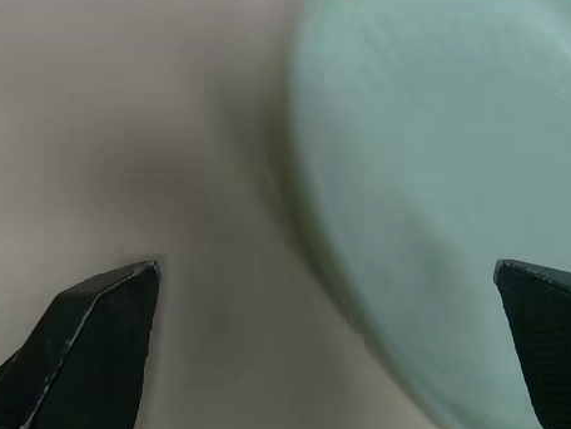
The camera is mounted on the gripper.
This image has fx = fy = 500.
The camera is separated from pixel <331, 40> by 6 in.
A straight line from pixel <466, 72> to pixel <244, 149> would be 4 in long.
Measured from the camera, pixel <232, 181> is 5 in away.
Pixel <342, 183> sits 5 in from the camera.
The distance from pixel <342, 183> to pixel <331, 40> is 2 in.
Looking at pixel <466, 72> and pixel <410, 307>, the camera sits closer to pixel <410, 307>.
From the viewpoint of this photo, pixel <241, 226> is 5 in away.
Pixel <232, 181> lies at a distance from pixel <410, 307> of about 2 in.
